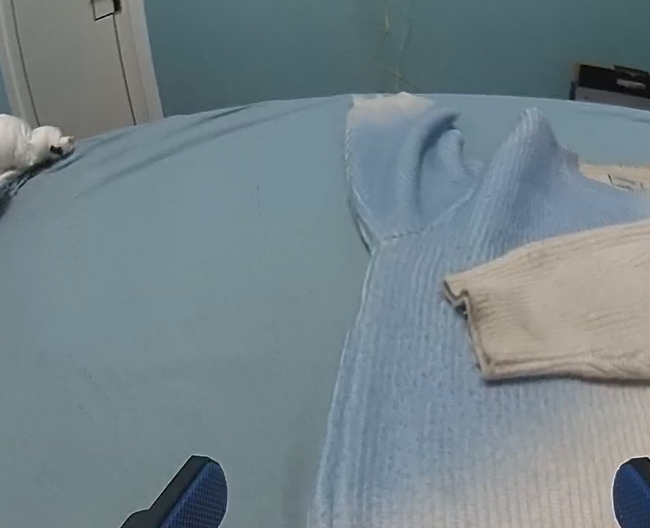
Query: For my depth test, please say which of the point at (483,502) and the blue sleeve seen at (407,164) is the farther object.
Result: The blue sleeve seen at (407,164), I'd say.
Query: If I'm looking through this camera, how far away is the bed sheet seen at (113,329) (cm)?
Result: Its depth is about 39.8 centimetres.
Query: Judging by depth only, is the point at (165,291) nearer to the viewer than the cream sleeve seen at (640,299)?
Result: nope
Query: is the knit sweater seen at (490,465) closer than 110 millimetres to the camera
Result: nope
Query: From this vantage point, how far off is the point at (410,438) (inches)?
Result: Maybe 10.2 inches.
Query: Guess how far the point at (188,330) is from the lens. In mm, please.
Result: Estimated at 382 millimetres.
